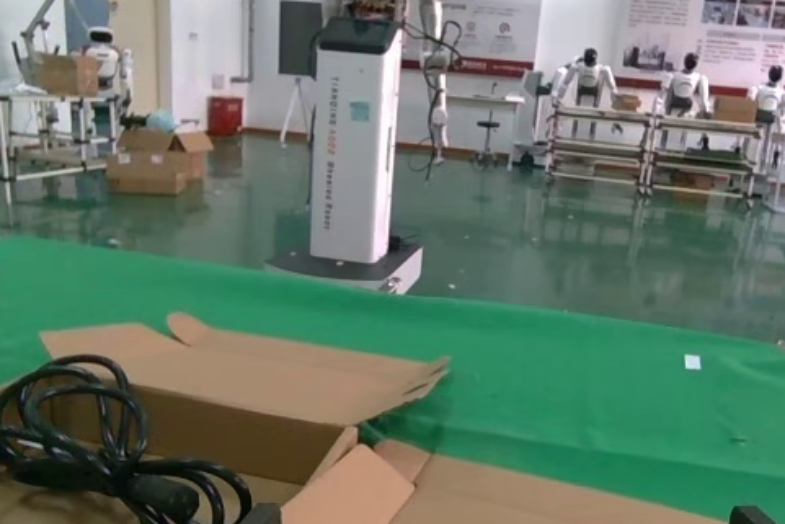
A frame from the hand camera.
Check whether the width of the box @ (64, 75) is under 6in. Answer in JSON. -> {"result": false}
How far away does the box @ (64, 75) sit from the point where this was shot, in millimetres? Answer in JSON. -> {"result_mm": 4557}
